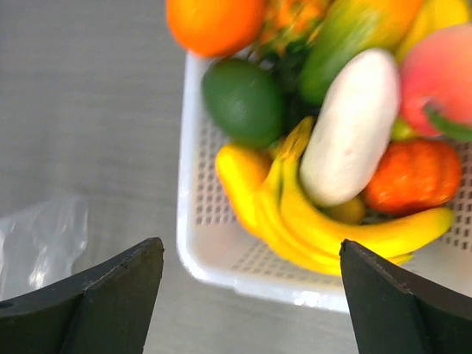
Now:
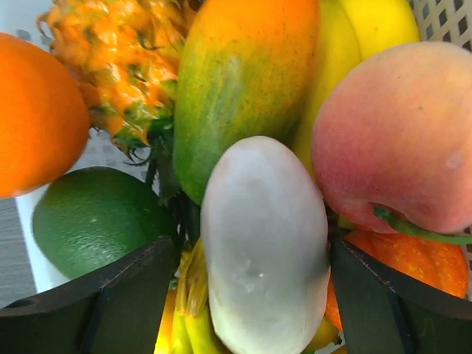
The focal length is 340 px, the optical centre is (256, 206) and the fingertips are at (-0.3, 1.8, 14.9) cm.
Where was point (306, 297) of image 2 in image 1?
[370, 148]
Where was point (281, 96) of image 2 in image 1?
[390, 36]
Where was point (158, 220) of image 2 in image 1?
[277, 103]
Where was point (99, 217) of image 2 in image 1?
[252, 85]
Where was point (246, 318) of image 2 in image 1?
[333, 148]
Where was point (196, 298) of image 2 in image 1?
[297, 148]
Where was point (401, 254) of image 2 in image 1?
[425, 153]
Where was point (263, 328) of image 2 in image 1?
[340, 158]
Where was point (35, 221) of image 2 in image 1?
[205, 81]
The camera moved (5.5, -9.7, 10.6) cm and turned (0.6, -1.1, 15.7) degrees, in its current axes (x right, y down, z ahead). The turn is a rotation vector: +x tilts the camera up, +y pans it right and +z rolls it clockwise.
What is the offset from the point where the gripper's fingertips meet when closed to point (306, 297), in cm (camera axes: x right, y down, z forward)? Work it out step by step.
Match in image 1: (370, 148)
Lens distortion: small
With the camera's turn undone = (370, 148) rotated by (-0.6, 1.1, -15.7) degrees = (357, 122)
Shift in y = 122 - 297 = -175 px
Pixels from centre = 122 - 206 = -84 px
Depth = (focal length · move down - pixels from centre · move ahead) / shift = (340 · (-9.7) - (-84) · 10.6) / (-175) = (-3298 - (-890.4)) / (-175) = -2407.6 / (-175) = 13.8 cm
Right of the camera = (x - centre x) · depth / focal length = (306 - 256) · 13.8 / 340 = 2.0 cm
Down from the camera = (y - centre y) · depth / focal length = (297 - 206) · 13.8 / 340 = 3.7 cm
From the fingertips = (right, down, depth) - fingertips = (2.0, 3.7, 13.8) - (-0.3, 1.8, 14.9) = (2.3, 1.9, -1.1) cm
Would closing now pinch that exact spot? maybe
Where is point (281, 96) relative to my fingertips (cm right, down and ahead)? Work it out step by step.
Match in image 1: (390, 36)
Lens distortion: small
With the camera's turn undone = (390, 36) rotated by (-0.6, 1.1, -15.7) degrees = (346, 9)
Shift in y = 9 - 96 = -87 px
Pixels from centre = 9 - 206 = -197 px
Depth = (focal length · move down - pixels from centre · move ahead) / shift = (340 · (-9.7) - (-197) · 10.6) / (-87) = (-3298 - (-2088.2)) / (-87) = -1209.8 / (-87) = 13.9 cm
Right of the camera = (x - centre x) · depth / focal length = (281 - 256) · 13.9 / 340 = 1.0 cm
Down from the camera = (y - centre y) · depth / focal length = (96 - 206) · 13.9 / 340 = -4.5 cm
From the fingertips = (right, down, depth) - fingertips = (1.0, -4.5, 13.9) - (-0.3, 1.8, 14.9) = (1.3, -6.3, -1.0) cm
Would closing now pinch that exact spot? no
